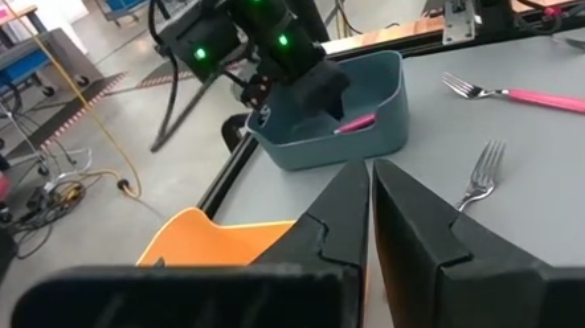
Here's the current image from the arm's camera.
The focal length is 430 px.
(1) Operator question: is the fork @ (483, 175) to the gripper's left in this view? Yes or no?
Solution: no
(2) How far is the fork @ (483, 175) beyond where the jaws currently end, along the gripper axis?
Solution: ~28.5 cm
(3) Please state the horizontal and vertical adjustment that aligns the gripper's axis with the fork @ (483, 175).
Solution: 14.3 cm to the right, 16.2 cm down
